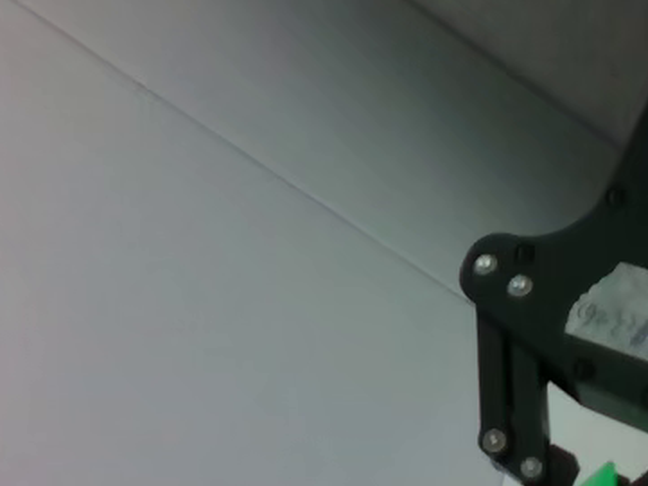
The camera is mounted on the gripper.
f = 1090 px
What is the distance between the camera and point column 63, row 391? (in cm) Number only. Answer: 59.6
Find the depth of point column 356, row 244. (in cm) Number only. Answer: 81.0
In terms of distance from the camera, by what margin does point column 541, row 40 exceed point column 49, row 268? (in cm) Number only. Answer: 50.6
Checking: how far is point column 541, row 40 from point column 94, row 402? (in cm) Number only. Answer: 72.4
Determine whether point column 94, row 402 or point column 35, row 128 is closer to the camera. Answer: point column 94, row 402
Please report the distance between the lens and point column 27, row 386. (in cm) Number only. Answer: 58.8
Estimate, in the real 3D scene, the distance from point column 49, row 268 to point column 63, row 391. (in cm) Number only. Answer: 8.7
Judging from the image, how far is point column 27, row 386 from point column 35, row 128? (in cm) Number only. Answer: 20.3
